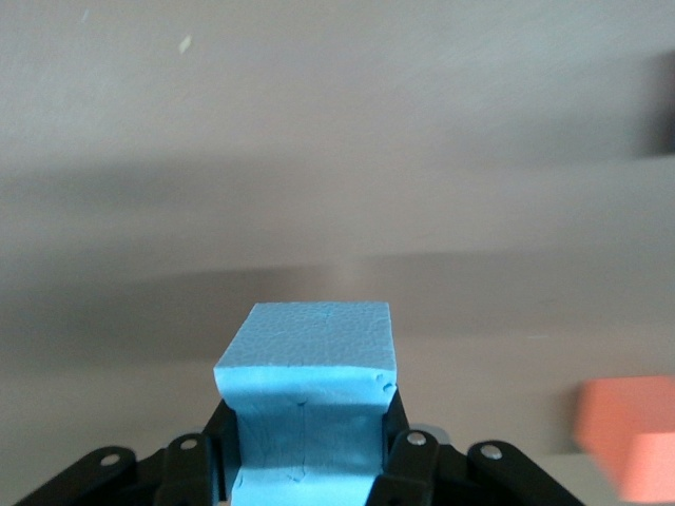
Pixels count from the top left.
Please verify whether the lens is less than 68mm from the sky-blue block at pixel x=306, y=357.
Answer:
Nope
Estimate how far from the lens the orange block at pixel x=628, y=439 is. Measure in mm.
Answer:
Roughly 278mm
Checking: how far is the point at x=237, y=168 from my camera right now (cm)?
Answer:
Roughly 25.5cm
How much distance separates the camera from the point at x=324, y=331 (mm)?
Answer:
Roughly 152mm
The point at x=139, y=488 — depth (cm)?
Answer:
Roughly 10.3cm
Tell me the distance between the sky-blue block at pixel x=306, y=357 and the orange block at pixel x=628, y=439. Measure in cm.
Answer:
Roughly 27.0cm
